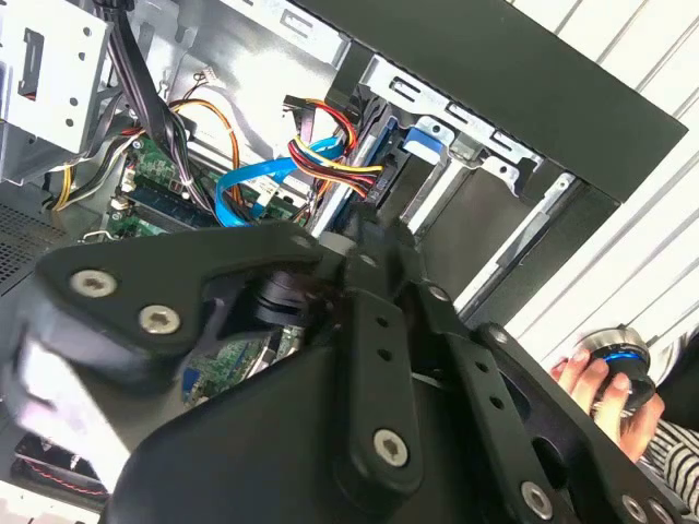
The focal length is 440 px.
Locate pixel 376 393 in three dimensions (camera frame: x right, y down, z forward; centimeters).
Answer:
(0.5, 2.2, 7.1)

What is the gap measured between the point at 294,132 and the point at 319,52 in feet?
0.158

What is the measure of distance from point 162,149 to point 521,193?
214 mm

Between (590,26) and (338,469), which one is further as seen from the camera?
(590,26)

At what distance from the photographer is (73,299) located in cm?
6.4

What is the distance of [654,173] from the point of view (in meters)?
0.355

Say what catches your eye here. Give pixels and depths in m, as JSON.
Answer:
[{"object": "round blue-ringed knob", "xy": [623, 361], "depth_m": 0.415}]

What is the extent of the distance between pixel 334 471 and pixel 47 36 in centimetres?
20.3

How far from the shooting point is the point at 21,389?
0.073 meters

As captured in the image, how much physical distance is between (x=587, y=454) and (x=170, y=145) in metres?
0.269

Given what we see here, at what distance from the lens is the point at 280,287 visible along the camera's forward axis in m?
0.108

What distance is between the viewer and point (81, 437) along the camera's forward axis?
68mm

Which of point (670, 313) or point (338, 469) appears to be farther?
point (670, 313)

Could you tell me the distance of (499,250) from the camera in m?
0.206

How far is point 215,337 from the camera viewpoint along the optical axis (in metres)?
0.097

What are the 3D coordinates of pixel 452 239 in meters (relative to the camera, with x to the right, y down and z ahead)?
(0.078, -0.015, 0.320)

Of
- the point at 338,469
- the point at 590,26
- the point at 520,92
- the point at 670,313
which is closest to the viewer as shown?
the point at 338,469

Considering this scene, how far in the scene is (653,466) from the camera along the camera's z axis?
71.1 centimetres
